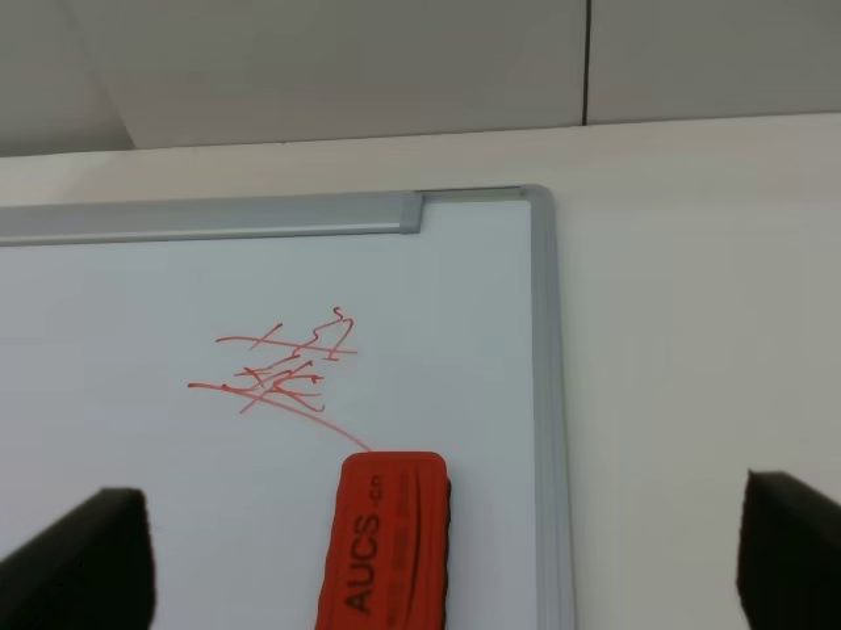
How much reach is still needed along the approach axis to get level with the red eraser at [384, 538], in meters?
0.21 m
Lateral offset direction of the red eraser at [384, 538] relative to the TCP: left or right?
Left
